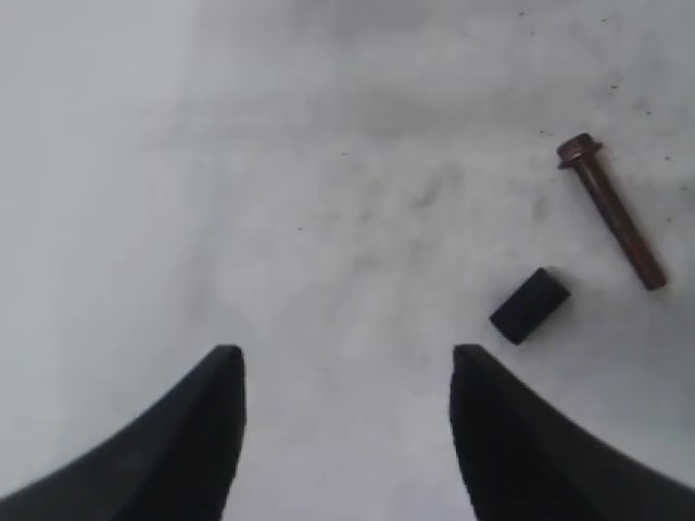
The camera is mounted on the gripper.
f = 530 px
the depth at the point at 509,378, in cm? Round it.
10 centimeters
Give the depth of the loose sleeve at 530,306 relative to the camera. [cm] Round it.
24 centimeters
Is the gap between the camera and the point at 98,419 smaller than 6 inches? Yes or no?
no
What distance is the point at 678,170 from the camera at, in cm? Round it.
23 centimeters
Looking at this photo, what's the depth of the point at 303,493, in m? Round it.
0.29 meters
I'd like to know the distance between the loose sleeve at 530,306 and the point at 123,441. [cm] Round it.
20 centimeters
